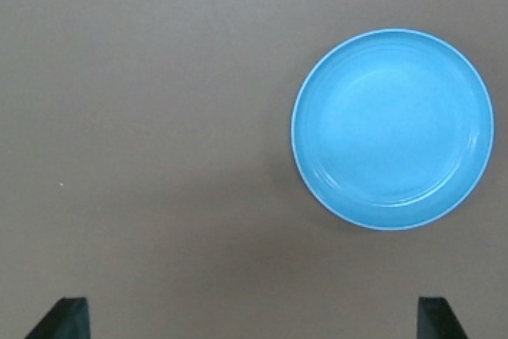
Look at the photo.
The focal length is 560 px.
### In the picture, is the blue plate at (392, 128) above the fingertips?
yes

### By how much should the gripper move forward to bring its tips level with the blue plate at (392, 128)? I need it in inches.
15.5

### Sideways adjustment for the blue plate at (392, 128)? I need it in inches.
4.4 right

